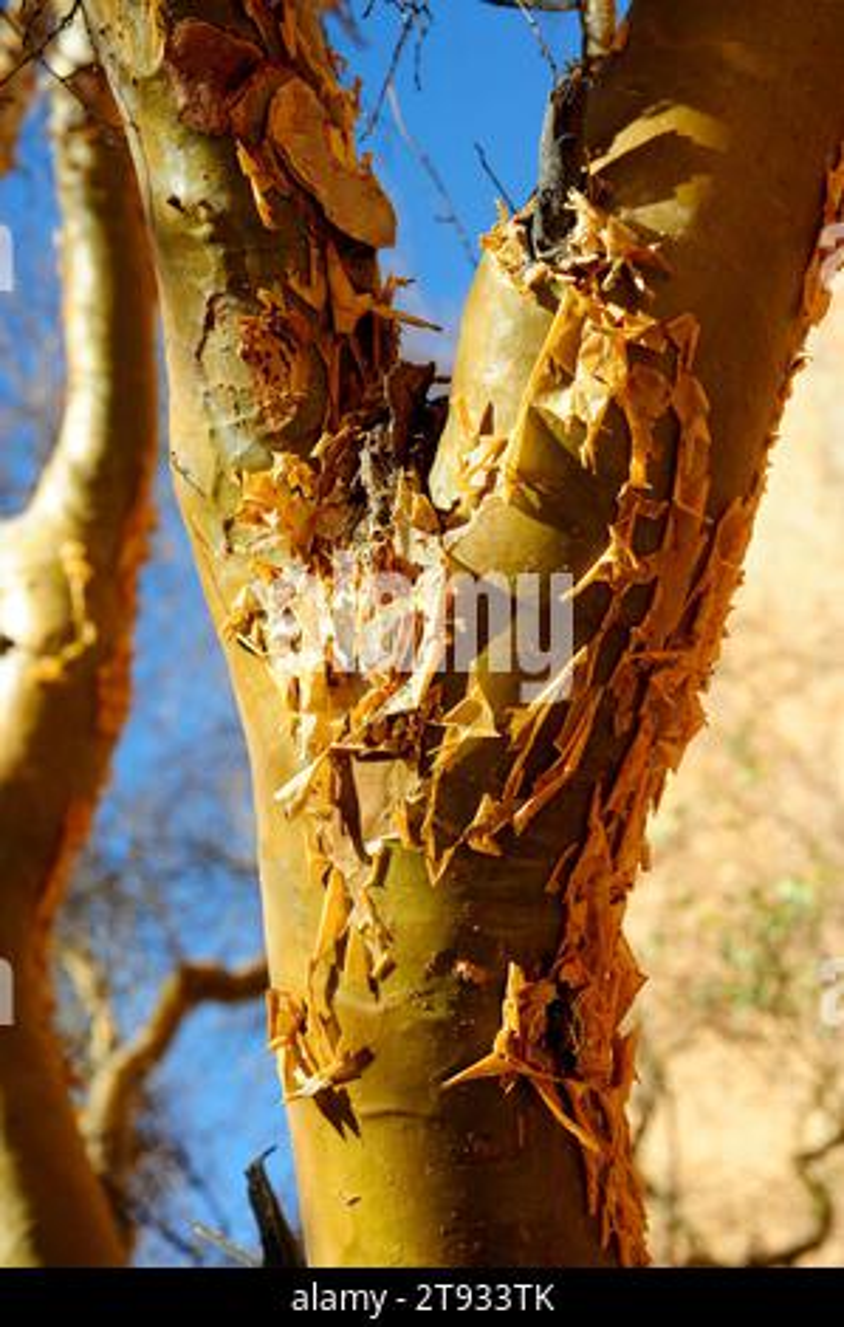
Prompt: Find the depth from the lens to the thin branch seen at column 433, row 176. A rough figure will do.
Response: 1.8 m

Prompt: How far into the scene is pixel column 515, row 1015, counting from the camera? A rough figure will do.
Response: 1.5 m

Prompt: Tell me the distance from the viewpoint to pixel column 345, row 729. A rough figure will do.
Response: 1.5 m

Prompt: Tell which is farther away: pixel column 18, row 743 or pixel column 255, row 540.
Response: pixel column 18, row 743

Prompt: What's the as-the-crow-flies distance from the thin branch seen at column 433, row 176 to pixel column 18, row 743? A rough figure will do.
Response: 1.0 m

